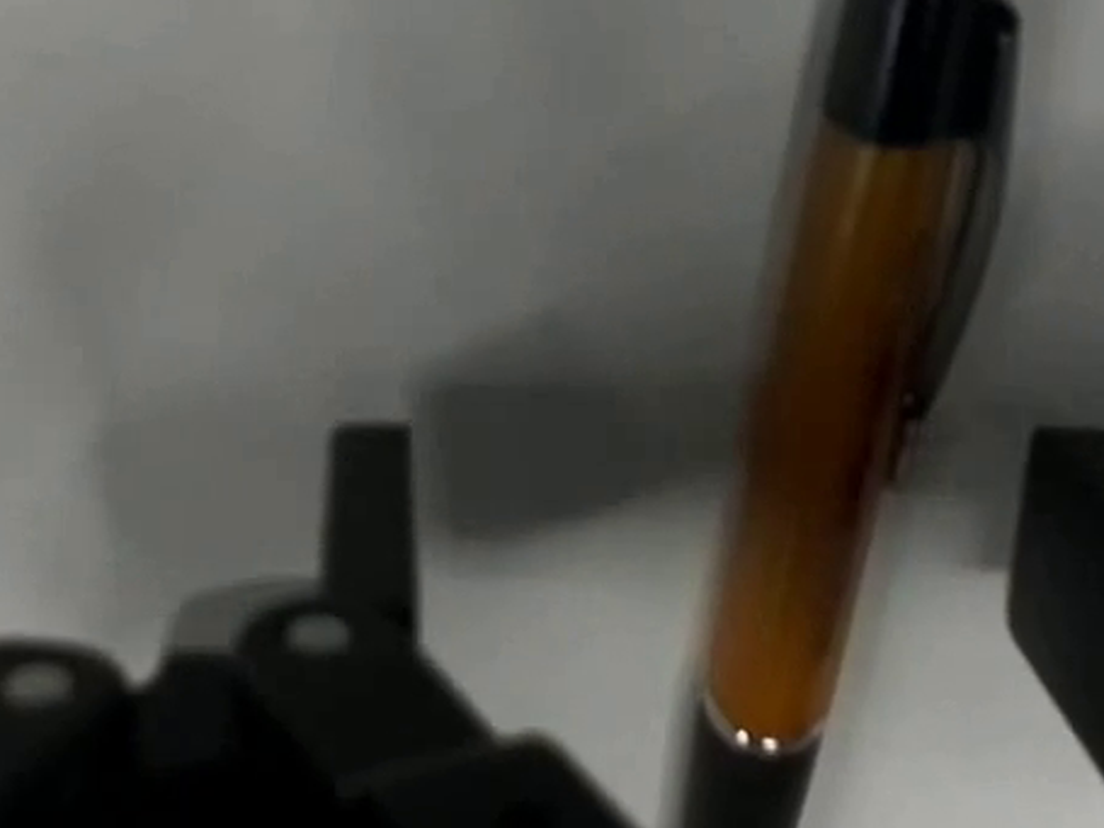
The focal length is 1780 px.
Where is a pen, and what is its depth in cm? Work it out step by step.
Pixel: (833, 384)
Endpoints: (761, 355), (937, 391)
Size in the image = √((937 − 761)² + (391 − 355)²) = 180 px
Real size ≈ 1.8 cm
Distance = focal length × real size ÷ size in the image = 1780 × 1.8 ÷ 180 = 17.8 cm
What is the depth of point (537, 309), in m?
0.168
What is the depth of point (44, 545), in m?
0.181
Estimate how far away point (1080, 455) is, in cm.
15.6
